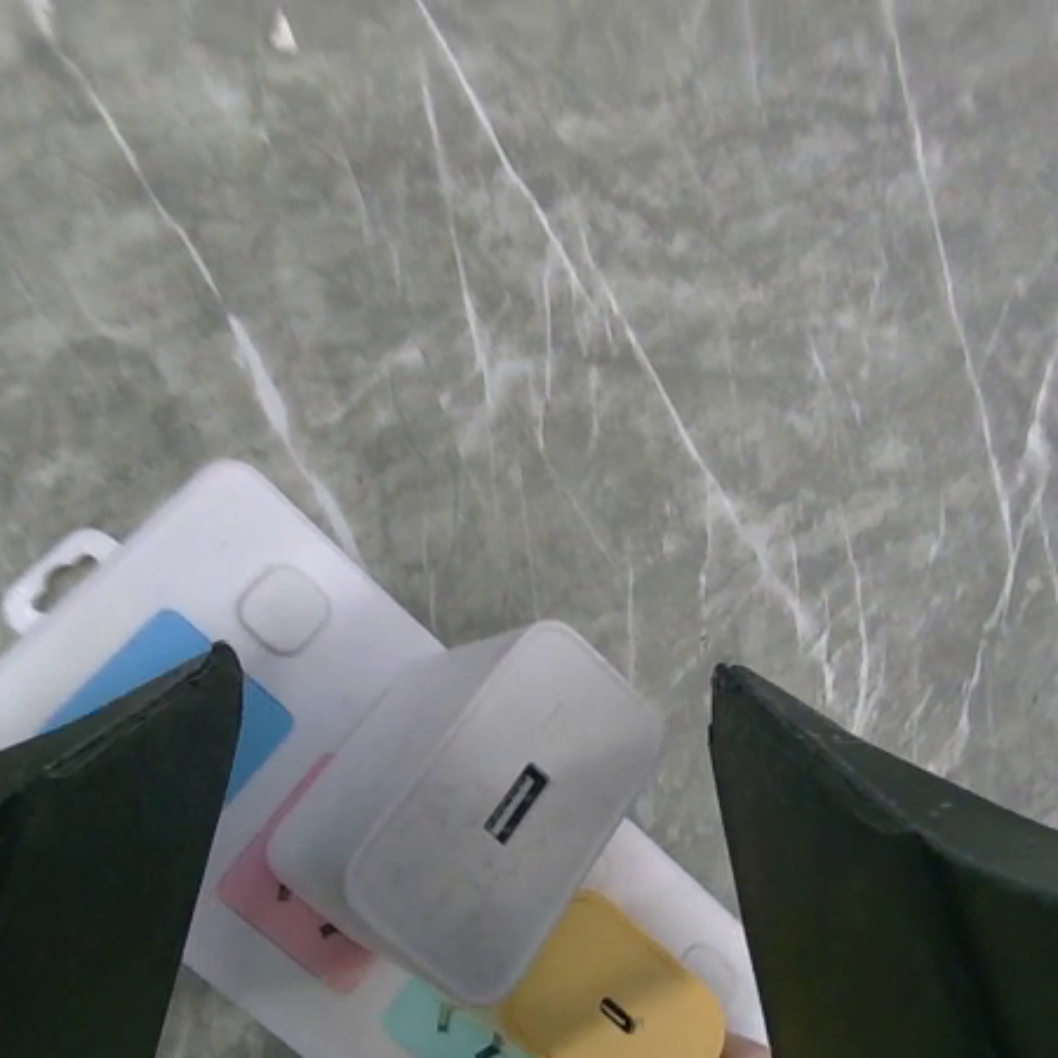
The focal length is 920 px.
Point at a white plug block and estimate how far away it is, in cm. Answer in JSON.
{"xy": [447, 835], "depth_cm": 13.2}
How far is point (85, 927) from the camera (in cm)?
9.7
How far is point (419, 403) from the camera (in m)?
0.239
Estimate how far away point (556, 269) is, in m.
0.266
